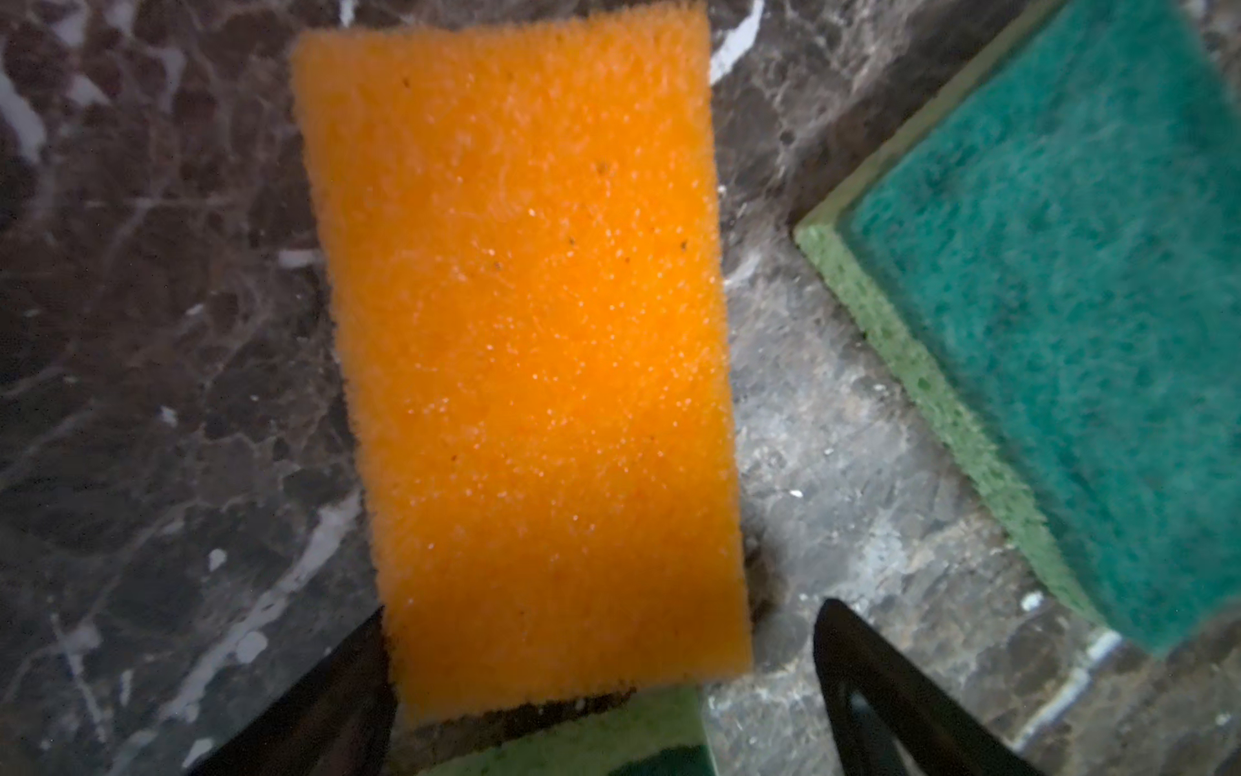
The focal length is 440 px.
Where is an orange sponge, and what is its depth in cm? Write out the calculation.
Location: (510, 165)
Edges: (345, 378), (726, 348)
Apparent size = sqrt((726 - 345)**2 + (378 - 348)**2) = 382 px
Physical size ~ 6.9 cm
Depth = focal length * physical size / apparent size = 440 * 6.9 / 382 = 7.9 cm
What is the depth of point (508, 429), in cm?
8.2
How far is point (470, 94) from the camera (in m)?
0.076
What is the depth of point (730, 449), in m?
0.085
